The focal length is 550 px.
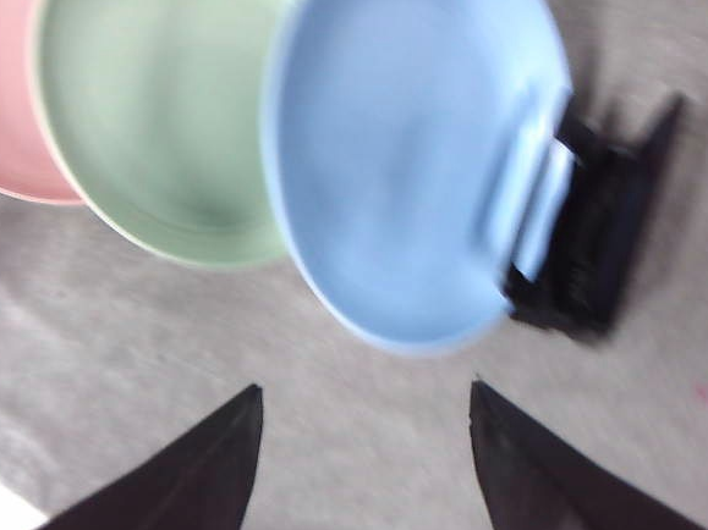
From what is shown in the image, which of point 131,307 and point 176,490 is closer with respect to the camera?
point 176,490

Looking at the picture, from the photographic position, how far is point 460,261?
0.972ft

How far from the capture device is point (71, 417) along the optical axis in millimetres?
417

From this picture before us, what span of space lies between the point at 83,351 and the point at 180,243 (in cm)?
17.3

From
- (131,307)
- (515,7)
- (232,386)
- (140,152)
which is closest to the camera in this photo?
(515,7)

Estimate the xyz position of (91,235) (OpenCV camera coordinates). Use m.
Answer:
(-0.210, -0.024, 0.446)

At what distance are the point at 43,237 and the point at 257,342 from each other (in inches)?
8.71

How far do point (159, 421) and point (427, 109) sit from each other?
280mm

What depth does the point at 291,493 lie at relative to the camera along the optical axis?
352 millimetres

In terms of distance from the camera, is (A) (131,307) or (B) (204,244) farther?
(A) (131,307)

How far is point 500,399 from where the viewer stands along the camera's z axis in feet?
0.36

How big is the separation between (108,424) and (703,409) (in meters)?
0.38

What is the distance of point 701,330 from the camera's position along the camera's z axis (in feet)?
0.98

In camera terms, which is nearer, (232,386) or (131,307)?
(232,386)

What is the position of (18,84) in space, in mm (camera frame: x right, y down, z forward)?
(-220, -118, 368)

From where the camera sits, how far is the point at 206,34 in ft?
1.07

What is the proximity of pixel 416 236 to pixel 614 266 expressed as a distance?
10.3cm

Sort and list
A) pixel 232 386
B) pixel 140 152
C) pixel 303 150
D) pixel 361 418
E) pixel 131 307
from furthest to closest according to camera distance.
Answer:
pixel 131 307 > pixel 232 386 > pixel 361 418 > pixel 140 152 > pixel 303 150

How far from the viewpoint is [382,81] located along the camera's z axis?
0.27 meters

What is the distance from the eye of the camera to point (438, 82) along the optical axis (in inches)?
11.17

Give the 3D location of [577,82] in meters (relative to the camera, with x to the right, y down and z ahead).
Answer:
(0.141, -0.115, 0.348)

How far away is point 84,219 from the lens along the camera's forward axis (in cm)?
45.2

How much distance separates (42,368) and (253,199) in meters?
0.23
